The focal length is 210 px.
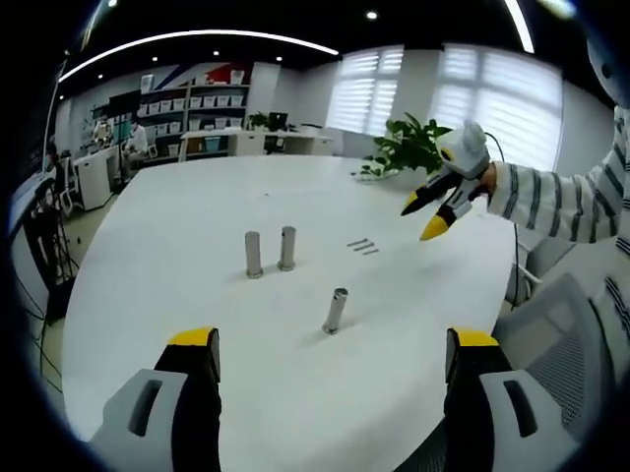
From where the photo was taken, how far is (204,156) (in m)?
3.903

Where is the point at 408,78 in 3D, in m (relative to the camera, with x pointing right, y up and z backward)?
(1.162, 2.411, -2.229)

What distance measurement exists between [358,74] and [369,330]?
434.0 centimetres

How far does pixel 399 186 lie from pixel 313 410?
0.927m

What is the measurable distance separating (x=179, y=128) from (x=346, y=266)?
16.935 feet

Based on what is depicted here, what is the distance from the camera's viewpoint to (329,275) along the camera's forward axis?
31.2 centimetres

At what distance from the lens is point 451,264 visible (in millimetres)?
405

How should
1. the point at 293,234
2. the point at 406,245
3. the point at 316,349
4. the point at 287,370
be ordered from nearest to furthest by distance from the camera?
the point at 287,370
the point at 316,349
the point at 293,234
the point at 406,245

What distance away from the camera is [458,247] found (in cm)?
48.9

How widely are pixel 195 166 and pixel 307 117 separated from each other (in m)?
4.689

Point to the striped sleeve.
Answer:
[562,201]

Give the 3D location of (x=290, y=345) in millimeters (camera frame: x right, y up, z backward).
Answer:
(-41, -112, -202)

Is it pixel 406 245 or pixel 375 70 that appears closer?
pixel 406 245

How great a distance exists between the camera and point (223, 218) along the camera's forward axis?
0.397m

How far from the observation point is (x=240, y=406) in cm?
13.1

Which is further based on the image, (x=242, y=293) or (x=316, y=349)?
(x=242, y=293)

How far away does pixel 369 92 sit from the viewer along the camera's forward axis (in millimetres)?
2939

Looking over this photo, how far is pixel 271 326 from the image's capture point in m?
0.217
